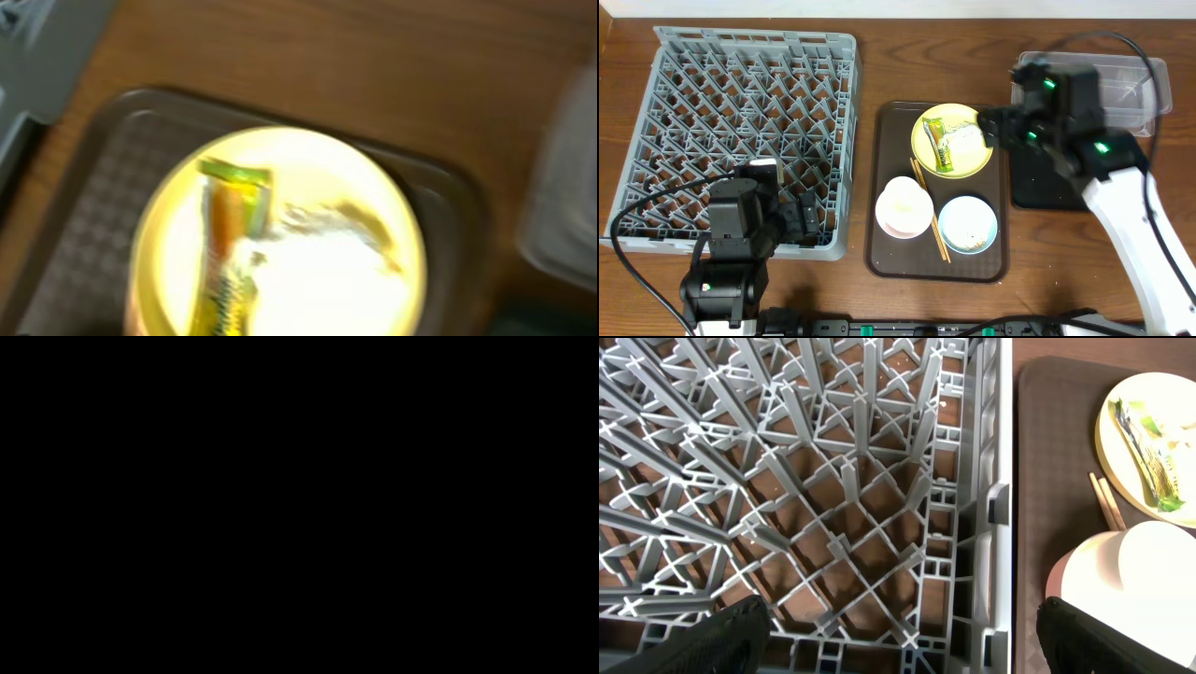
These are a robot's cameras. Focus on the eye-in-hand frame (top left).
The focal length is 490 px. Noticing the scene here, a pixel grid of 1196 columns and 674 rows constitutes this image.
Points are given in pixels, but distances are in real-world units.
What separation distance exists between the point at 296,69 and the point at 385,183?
119mm

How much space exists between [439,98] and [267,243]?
15.6 centimetres

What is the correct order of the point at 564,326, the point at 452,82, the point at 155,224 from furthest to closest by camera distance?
the point at 452,82 → the point at 155,224 → the point at 564,326

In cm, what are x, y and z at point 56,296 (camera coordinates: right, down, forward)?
(-17.9, 9.4, 33.9)

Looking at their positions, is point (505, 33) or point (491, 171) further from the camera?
point (505, 33)

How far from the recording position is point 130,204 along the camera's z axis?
14.04 inches

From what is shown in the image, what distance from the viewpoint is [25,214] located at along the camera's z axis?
0.365 meters

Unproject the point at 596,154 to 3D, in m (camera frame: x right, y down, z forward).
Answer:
(0.129, -0.005, 0.226)

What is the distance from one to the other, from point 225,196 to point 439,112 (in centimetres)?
15.8

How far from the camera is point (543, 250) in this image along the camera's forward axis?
1.010ft

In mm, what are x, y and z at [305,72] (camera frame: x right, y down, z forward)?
(4, -71, 375)

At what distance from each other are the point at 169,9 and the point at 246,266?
0.771 feet

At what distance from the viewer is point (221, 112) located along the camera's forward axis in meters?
0.363

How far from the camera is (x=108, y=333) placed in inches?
12.80

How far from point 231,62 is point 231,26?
0.034 metres

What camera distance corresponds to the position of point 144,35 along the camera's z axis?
1.347 feet

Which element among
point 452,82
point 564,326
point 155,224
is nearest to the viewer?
point 564,326

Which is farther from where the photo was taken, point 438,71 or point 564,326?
point 438,71

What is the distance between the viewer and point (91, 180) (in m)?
0.368

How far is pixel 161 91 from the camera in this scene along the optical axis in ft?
1.234

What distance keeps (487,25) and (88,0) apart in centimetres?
31.1

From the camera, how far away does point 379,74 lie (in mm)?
366

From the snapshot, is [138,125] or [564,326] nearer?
[564,326]
